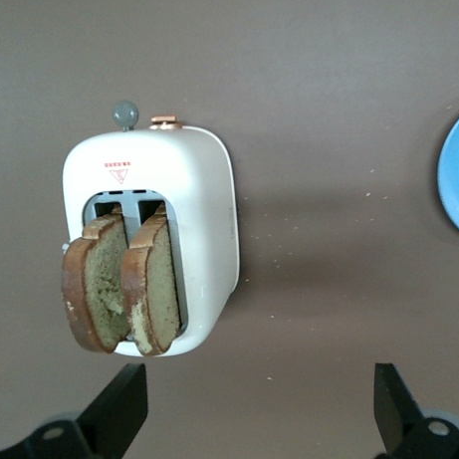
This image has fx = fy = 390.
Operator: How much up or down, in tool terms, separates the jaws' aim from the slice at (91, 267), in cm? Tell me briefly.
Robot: Go 1.6 centimeters up.
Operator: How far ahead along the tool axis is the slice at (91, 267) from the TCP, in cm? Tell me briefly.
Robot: 13.9 centimeters ahead.
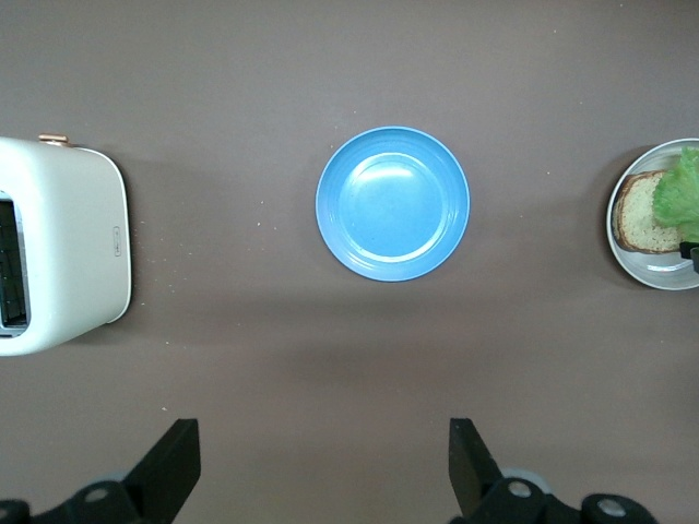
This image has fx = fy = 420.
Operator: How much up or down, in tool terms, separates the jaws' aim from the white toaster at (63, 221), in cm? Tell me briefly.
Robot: Go 8.5 centimeters up.
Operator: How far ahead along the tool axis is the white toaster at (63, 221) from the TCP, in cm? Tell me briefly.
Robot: 28.0 centimeters ahead.
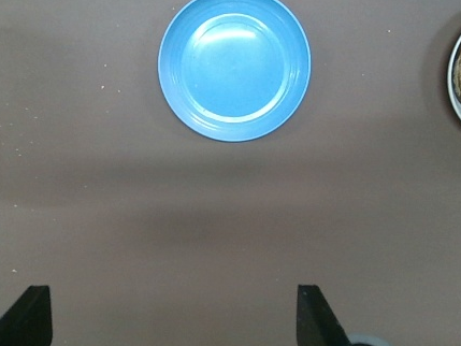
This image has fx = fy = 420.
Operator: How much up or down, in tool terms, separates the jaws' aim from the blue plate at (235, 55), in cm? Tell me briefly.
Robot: Go 13.5 centimeters up.
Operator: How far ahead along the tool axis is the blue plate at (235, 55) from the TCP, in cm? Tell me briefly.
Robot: 40.8 centimeters ahead.
